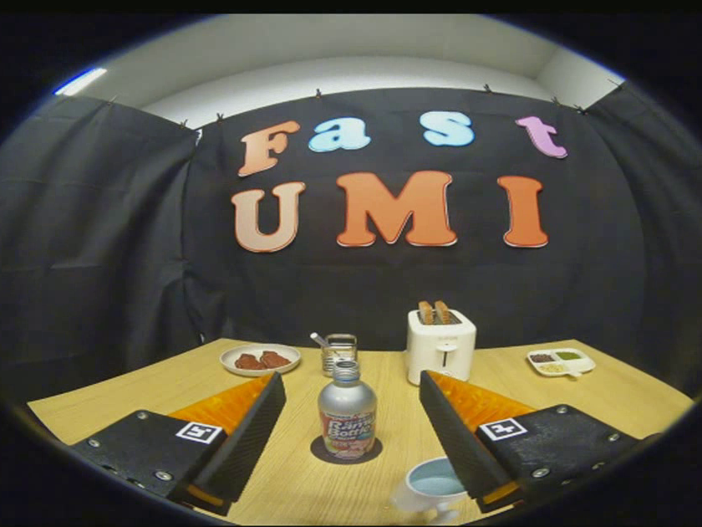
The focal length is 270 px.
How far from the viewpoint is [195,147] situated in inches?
41.99

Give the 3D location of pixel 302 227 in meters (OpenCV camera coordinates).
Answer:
(-0.164, -0.139, 0.909)

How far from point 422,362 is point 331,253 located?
517 millimetres

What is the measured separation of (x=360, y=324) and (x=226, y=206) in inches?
28.85

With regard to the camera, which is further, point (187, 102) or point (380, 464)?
point (187, 102)

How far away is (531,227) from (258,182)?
3.164 feet

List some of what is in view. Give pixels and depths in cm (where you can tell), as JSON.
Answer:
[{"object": "small metal mug", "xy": [338, 352], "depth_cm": 64.6}, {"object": "cup", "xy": [429, 488]}, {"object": "desk", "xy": [603, 396]}, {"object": "dark round coaster", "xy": [369, 456], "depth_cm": 28.6}, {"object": "small white divided dish", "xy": [560, 361]}, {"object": "round plate", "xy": [260, 360]}]

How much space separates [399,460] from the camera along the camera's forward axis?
0.273m

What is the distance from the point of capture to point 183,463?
43 mm

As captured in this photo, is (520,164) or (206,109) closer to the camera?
(520,164)

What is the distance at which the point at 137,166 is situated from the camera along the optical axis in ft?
2.643

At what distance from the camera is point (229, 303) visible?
1020 mm

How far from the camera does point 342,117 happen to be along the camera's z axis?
2.824 ft

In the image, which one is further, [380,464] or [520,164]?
[520,164]

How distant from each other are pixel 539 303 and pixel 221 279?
1173 mm

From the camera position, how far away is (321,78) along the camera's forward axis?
0.965 metres

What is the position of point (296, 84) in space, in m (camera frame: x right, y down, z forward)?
(-0.242, -0.964, 0.998)

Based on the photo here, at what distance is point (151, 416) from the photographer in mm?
61
